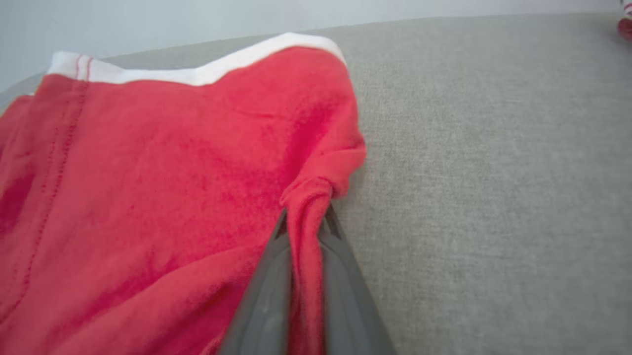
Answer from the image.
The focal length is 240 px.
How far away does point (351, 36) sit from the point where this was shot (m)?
0.231 m

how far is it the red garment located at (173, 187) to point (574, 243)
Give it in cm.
18.0 cm

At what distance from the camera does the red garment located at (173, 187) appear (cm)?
12.0 cm

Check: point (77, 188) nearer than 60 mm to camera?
No

